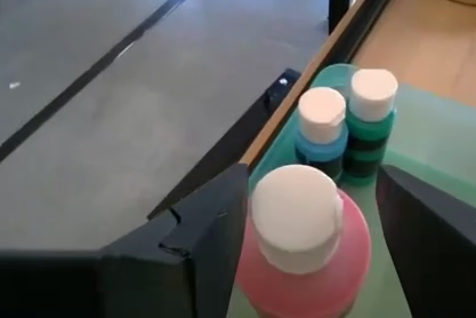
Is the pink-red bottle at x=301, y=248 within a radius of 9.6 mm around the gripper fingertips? nope
